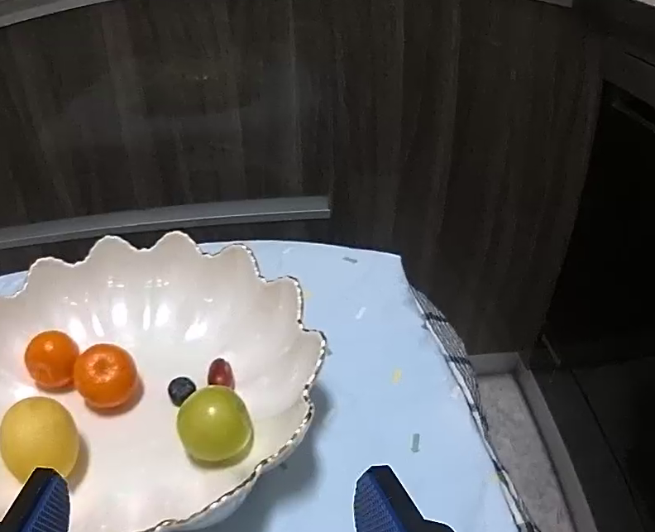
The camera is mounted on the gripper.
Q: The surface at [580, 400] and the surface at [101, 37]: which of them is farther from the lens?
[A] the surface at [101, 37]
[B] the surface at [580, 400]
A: B
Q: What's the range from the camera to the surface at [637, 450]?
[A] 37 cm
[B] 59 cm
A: B
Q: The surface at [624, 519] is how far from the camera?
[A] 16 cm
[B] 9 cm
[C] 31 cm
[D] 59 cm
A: D
